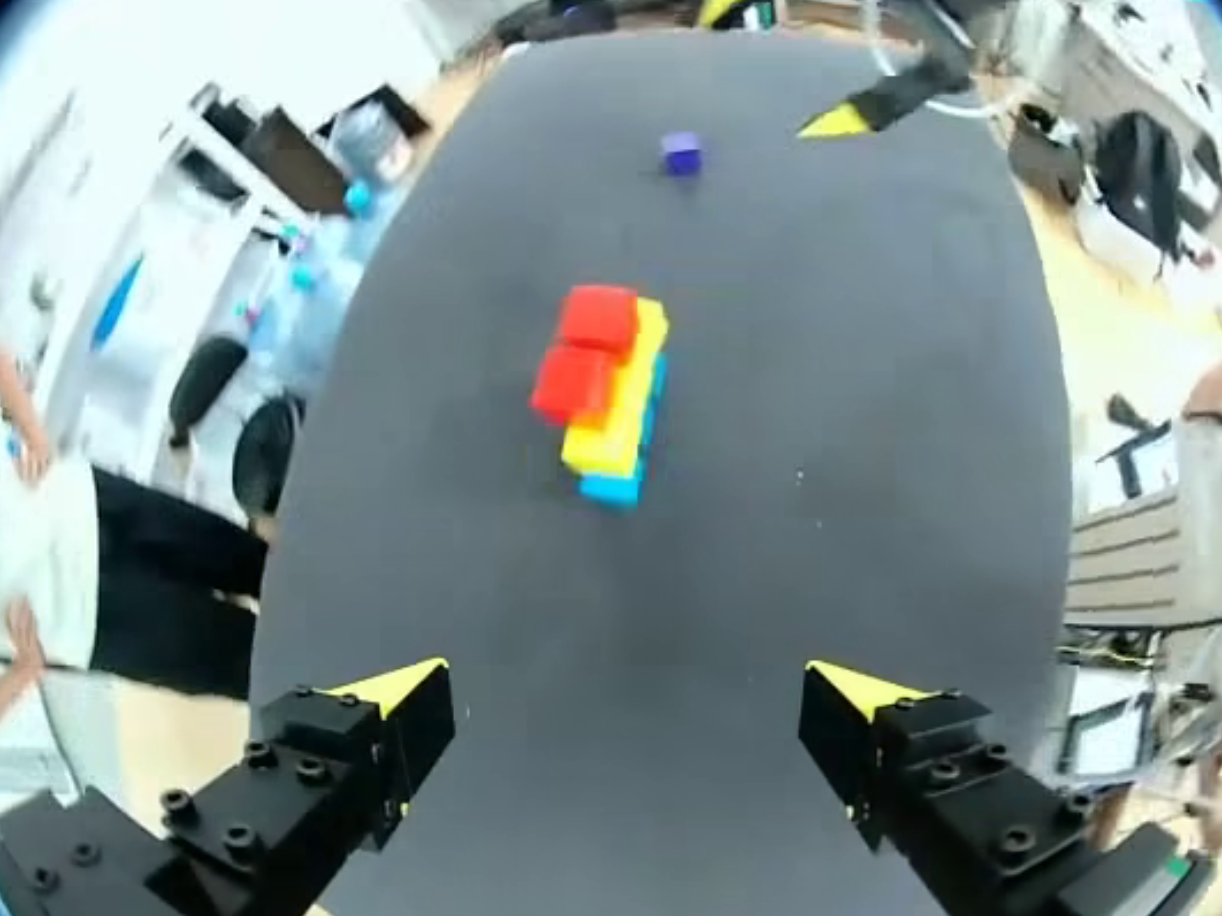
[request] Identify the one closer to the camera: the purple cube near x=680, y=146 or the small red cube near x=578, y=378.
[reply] the small red cube
